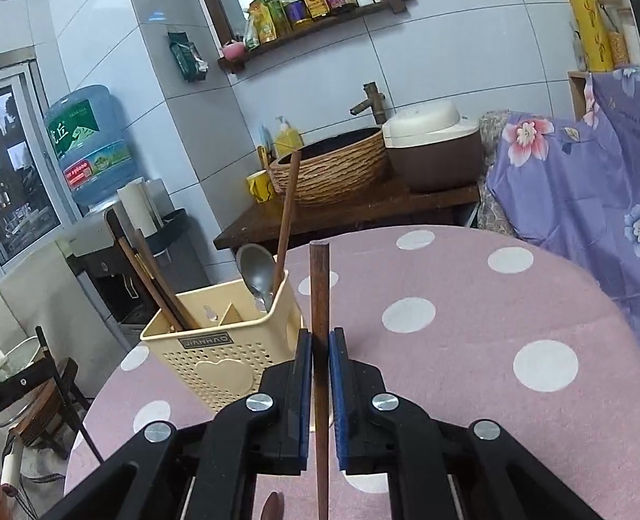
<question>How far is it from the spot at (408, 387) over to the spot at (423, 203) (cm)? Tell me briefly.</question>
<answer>Just about 53.3 cm.</answer>
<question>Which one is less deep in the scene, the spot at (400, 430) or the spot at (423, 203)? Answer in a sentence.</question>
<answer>The spot at (400, 430) is nearer the lens.</answer>
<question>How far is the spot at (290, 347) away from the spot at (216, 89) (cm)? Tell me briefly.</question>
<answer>~116.3 cm</answer>
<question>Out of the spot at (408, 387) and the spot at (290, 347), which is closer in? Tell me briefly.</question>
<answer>Looks like the spot at (290, 347).</answer>
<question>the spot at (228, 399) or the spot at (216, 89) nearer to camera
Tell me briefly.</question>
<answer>Closer: the spot at (228, 399)</answer>
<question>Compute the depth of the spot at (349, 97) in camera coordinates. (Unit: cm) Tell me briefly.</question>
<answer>Close to 109.1 cm.</answer>
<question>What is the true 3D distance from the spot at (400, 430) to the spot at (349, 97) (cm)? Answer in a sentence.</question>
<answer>I'd say 120.5 cm.</answer>
